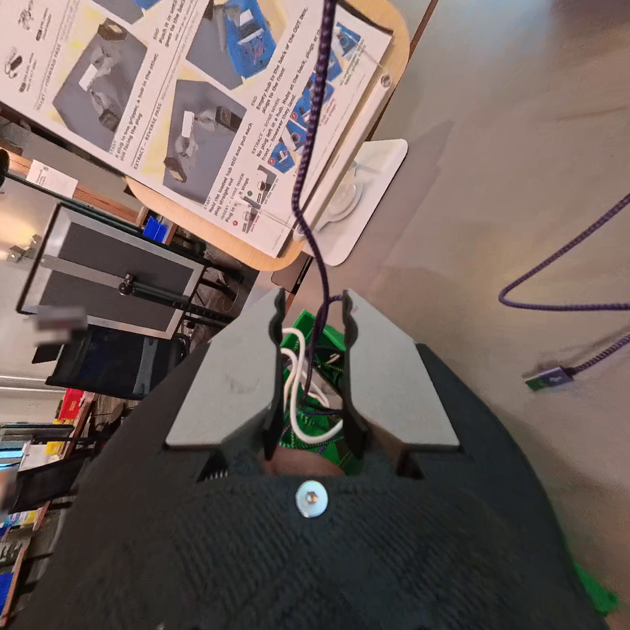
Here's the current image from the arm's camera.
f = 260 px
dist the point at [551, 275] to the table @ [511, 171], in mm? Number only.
132
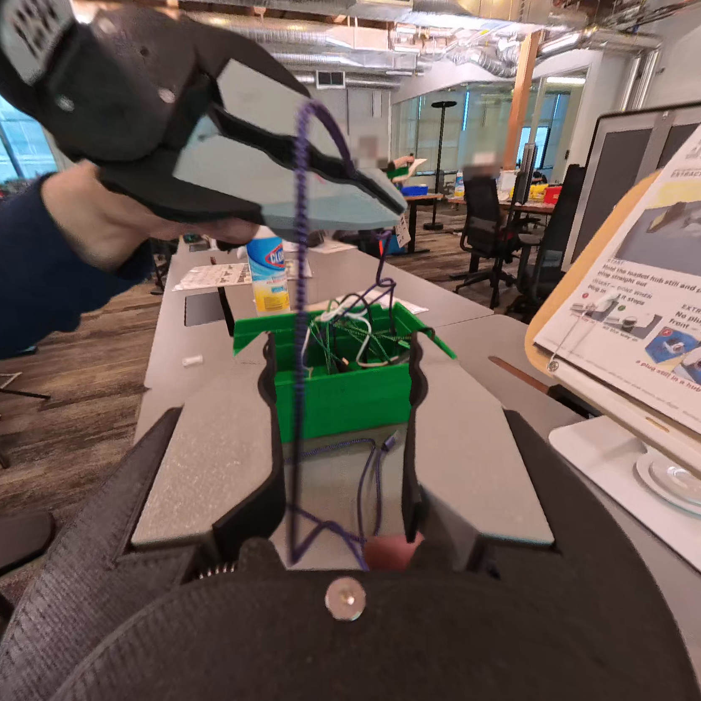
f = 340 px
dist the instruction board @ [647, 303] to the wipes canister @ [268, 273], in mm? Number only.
655
